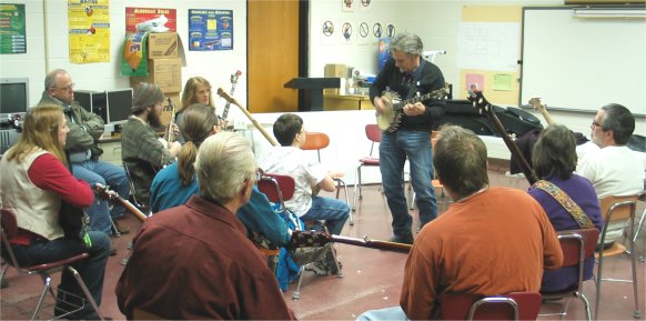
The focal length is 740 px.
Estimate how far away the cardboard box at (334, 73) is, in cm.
832.0
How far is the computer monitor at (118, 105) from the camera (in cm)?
599.2
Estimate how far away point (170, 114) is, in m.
6.516
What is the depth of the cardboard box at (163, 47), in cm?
658.6
